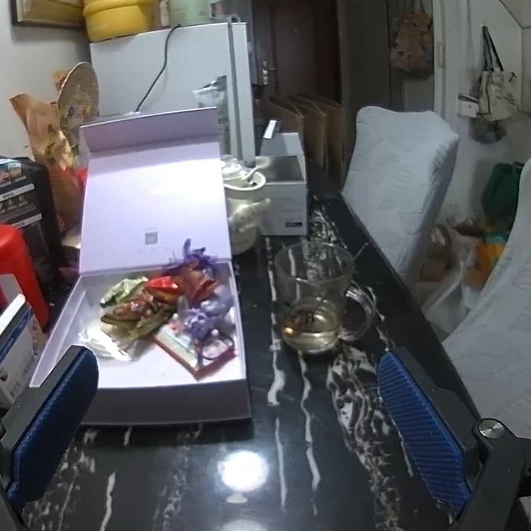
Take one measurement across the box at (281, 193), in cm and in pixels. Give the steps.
Real span ≈ 15.0 cm
Edge pixels: (280, 156), (284, 235)
Span in the image = √((284 - 280)² + (235 - 156)²) = 79 px
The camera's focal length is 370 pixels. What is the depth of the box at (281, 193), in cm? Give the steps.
Distance from the camera = focal length × real span / span in the image = 370 × 15.0 / 79 = 70.3 cm
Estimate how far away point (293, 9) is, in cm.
339.9
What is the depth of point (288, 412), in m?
0.352
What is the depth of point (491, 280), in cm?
56.7
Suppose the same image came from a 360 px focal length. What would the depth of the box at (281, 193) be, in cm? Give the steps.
Distance from the camera = focal length × real span / span in the image = 360 × 15.0 / 79 = 68.4 cm
